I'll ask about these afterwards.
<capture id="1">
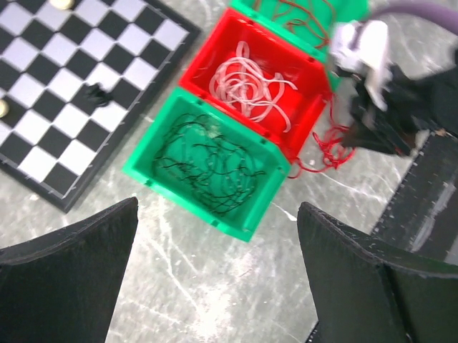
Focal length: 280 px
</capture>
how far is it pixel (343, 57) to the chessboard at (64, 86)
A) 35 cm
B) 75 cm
A) 35 cm
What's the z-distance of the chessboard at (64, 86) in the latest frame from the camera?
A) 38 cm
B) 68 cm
A) 38 cm
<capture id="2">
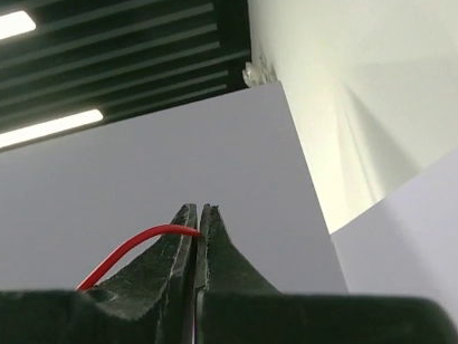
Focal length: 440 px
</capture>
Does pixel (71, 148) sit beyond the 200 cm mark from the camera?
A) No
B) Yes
A) No
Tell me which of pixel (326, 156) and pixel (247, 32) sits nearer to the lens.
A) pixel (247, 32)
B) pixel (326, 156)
B) pixel (326, 156)
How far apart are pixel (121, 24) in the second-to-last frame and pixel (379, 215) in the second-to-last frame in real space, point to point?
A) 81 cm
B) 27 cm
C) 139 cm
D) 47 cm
D) 47 cm
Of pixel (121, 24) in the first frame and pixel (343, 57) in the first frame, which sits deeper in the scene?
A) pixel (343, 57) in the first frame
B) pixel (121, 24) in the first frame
B) pixel (121, 24) in the first frame
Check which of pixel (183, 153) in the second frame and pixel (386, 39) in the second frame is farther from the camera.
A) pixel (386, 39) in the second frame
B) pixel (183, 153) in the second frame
B) pixel (183, 153) in the second frame
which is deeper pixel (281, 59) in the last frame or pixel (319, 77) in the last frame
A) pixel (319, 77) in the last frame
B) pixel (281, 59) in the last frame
B) pixel (281, 59) in the last frame
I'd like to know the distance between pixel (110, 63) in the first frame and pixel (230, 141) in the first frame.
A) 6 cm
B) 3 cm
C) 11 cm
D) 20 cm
D) 20 cm
